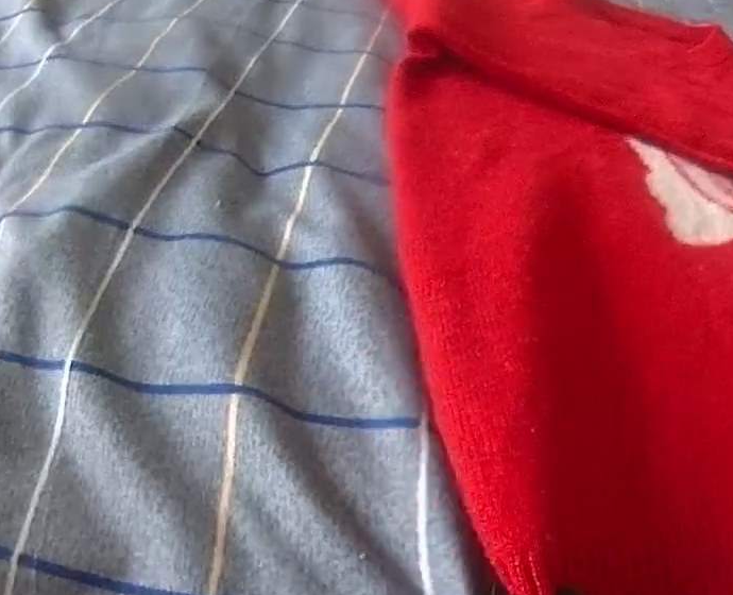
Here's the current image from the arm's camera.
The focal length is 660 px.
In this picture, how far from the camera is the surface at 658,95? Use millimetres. 334
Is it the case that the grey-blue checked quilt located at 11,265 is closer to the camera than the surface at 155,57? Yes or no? Yes.
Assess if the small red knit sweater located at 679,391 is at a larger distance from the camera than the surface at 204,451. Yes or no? Yes.
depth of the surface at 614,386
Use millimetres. 170
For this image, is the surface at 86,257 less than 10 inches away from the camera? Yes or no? Yes.
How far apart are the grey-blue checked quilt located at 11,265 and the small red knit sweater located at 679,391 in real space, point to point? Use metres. 0.202
